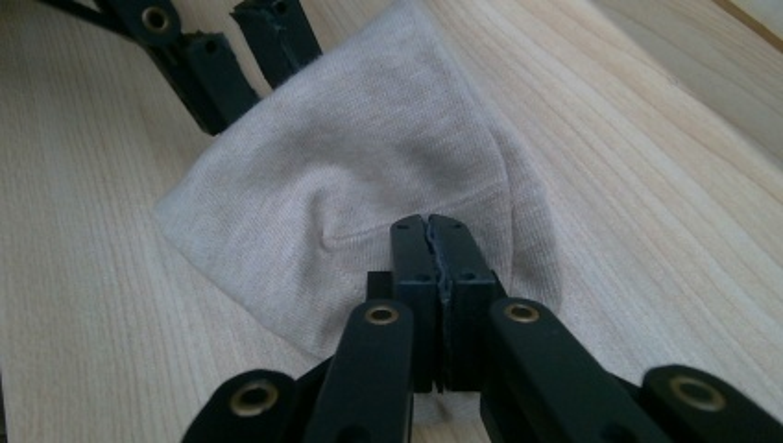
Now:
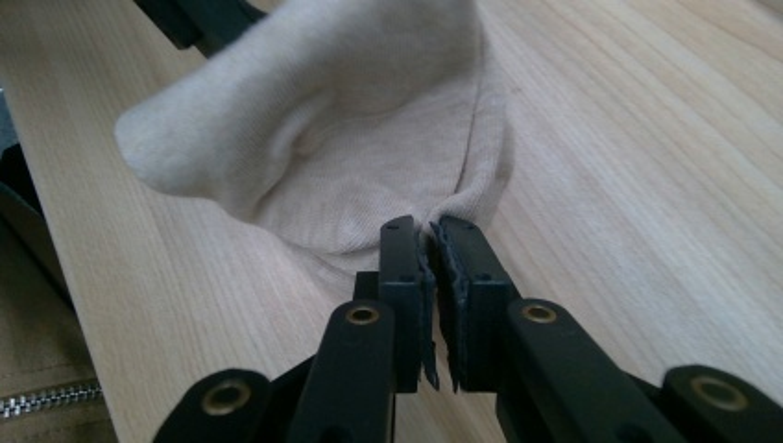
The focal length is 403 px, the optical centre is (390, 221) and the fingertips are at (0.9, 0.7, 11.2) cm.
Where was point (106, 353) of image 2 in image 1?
[24, 408]
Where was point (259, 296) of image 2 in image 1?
[216, 356]
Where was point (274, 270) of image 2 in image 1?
[236, 329]
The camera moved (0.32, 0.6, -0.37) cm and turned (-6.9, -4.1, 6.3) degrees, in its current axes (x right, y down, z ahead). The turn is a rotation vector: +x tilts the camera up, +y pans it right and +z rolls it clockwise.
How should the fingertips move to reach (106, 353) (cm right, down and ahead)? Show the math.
In image 1: (24, 408)
Lens distortion: small
Without the rotation = (24, 408) rotated by (6.9, 4.1, -6.3) degrees = (107, 376)
Disparity in y = 376 − 353 = 23 px
Pixels from centre = 376 − 221 = 155 px
Depth = (focal length × move down − pixels from centre × move ahead) / disparity = (403 × 0.6 − 155 × (-0.37)) / 23 = (241.8 − (-57.35)) / 23 = 299.15 / 23 = 13.0 cm
Right of the camera = (x − centre x) × depth / focal length = (106 − 390) × 13.0 / 403 = -9.2 cm
Down from the camera = (y − centre y) × depth / focal length = (353 − 221) × 13.0 / 403 = 4.3 cm
From the fingertips = (right, down, depth) − fingertips = (-9.2, 4.3, 13.0) − (0.9, 0.7, 11.2) = (-10.1, 3.6, 1.8) cm
If I closed now, would that point be between the fingertips? no
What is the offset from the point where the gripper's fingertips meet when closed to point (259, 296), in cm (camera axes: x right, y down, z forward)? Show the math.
In image 1: (216, 356)
Lens distortion: small
Without the rotation = (216, 356) rotated by (6.9, 4.1, -6.3) degrees = (267, 317)
Disparity in y = 317 − 296 = 21 px
Pixels from centre = 317 − 221 = 96 px
Depth = (focal length × move down − pixels from centre × move ahead) / disparity = (403 × 0.6 − 96 × (-0.37)) / 21 = (241.8 − (-35.52)) / 21 = 277.32 / 21 = 13.2 cm
Right of the camera = (x − centre x) × depth / focal length = (259 − 390) × 13.2 / 403 = -4.3 cm
Down from the camera = (y − centre y) × depth / focal length = (296 − 221) × 13.2 / 403 = 2.5 cm
From the fingertips = (right, down, depth) − fingertips = (-4.3, 2.5, 13.2) − (0.9, 0.7, 11.2) = (-5.2, 1.8, 2.0) cm
If I closed now, would that point be between the fingertips? no
